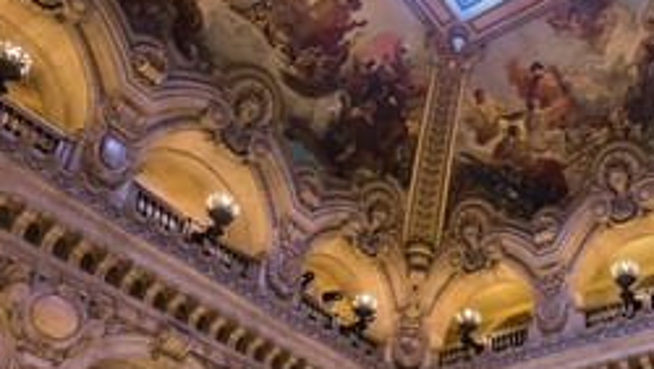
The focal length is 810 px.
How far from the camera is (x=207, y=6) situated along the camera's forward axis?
1597 centimetres

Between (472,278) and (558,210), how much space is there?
7.98 ft

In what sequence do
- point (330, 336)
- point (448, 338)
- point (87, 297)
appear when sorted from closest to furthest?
point (87, 297) → point (330, 336) → point (448, 338)

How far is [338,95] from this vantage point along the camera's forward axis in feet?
56.8

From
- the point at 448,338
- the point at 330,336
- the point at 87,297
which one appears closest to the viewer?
the point at 87,297

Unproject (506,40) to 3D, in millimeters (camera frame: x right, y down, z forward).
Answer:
(3696, -2962, 16743)

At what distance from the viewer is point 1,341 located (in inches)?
458

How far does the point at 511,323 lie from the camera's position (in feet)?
60.8

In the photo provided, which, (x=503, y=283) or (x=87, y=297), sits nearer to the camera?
(x=87, y=297)

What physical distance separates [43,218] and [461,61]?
8572mm

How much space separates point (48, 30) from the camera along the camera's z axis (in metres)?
14.5

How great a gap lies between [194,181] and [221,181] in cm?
87

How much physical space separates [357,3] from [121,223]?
20.8 ft

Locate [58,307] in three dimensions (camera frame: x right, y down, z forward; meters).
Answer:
(-3.59, 1.76, 12.37)

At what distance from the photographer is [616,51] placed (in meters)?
15.7

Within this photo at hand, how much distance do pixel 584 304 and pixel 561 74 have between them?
482cm

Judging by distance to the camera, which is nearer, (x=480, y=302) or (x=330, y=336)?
(x=330, y=336)

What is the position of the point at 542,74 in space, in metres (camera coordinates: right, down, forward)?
(4.46, -2.30, 16.63)

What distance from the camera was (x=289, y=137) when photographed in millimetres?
17212

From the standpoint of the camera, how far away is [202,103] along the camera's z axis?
15.8 m

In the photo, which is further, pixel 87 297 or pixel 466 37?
pixel 466 37

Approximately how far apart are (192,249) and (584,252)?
7.58 metres

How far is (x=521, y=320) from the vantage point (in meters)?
18.3
